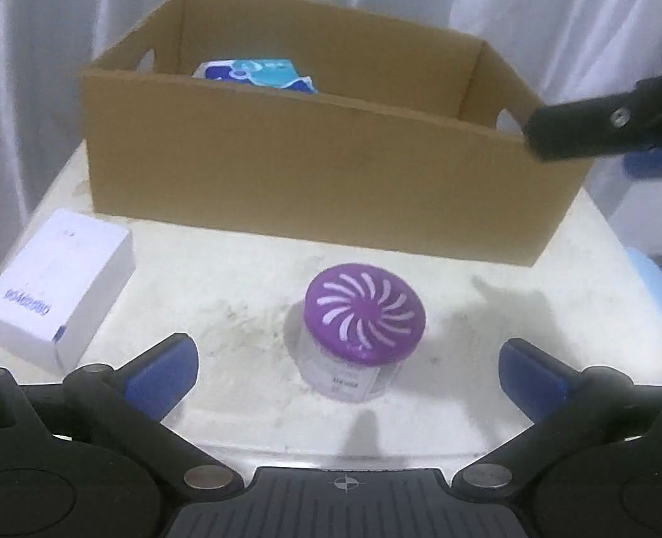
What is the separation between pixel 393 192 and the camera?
0.282 m

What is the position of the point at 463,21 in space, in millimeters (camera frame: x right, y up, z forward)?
(171, 322, 537)

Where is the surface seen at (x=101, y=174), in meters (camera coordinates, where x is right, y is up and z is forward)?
(-0.138, 0.054, 0.254)

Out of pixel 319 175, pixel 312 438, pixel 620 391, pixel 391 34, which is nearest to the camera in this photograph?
pixel 620 391

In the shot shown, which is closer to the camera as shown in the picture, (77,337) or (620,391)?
(620,391)

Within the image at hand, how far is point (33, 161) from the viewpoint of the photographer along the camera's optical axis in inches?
23.33

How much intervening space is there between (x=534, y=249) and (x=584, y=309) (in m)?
0.058

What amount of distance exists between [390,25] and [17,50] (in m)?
0.489

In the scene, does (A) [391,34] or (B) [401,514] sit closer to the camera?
(B) [401,514]

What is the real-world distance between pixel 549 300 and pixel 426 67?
0.300 meters

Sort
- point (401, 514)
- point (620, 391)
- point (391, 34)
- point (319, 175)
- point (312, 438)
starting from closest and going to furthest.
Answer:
point (401, 514), point (620, 391), point (312, 438), point (319, 175), point (391, 34)

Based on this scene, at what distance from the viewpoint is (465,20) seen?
0.537 meters

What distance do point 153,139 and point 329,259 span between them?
0.127m

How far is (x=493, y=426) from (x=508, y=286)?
4.44 inches

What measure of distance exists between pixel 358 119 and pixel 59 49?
517mm

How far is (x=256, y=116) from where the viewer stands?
0.240m

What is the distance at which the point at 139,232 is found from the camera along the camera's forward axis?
0.884 ft

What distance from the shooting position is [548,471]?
0.064 meters

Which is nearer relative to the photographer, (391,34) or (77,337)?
(77,337)

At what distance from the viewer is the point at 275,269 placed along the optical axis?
274 mm

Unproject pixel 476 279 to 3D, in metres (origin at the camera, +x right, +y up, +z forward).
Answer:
(0.096, -0.008, 0.302)

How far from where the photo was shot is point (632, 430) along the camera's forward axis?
7.6 centimetres

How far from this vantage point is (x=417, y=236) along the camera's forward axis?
0.993 feet
